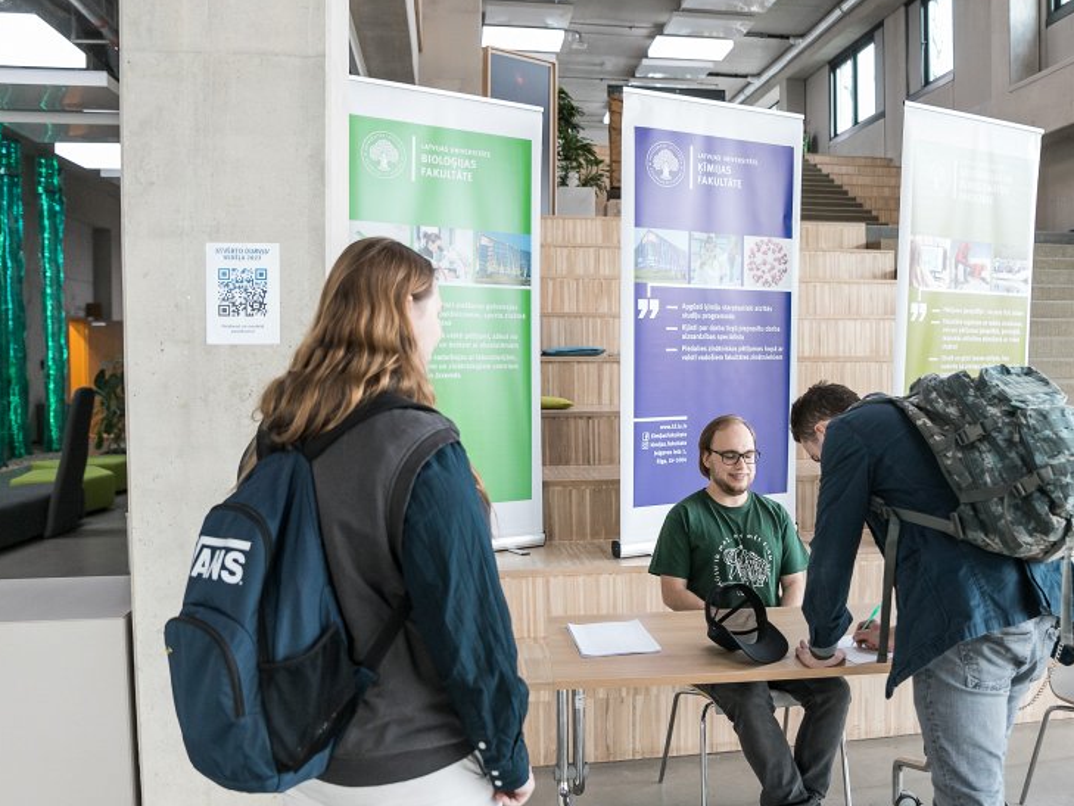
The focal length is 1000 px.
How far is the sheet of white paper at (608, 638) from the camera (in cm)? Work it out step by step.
Endpoints: (573, 643), (655, 638)
Real size: about 21.6 cm
Apparent size = sqrt((655 - 573)^2 + (643 - 638)^2) = 82 px
Depth = focal length * real size / apparent size = 1000 * 21.6 / 82 = 263.4 cm
